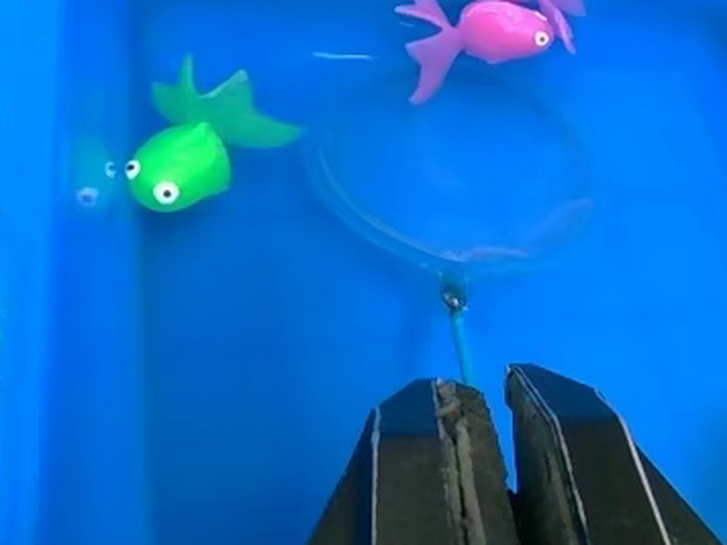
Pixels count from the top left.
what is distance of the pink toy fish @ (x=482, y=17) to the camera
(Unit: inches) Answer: 7.7 in
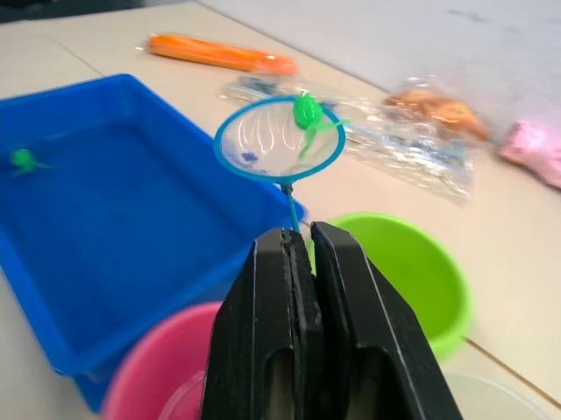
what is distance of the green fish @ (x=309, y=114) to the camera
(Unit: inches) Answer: 7.6 in
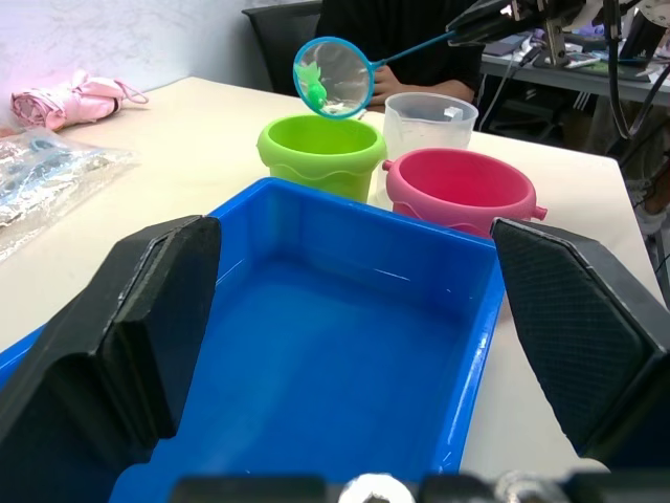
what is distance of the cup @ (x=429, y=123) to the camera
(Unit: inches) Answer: 15.9 in
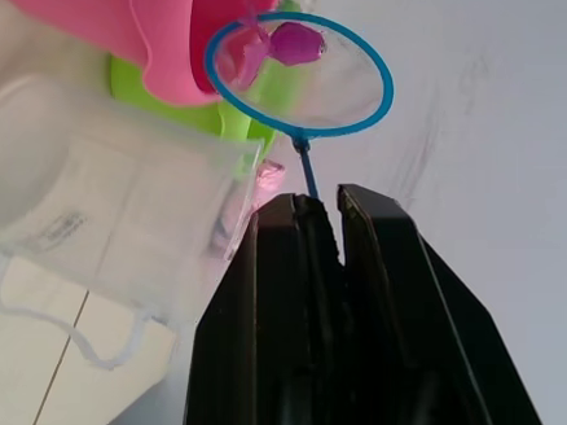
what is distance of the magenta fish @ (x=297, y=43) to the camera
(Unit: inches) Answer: 7.9 in
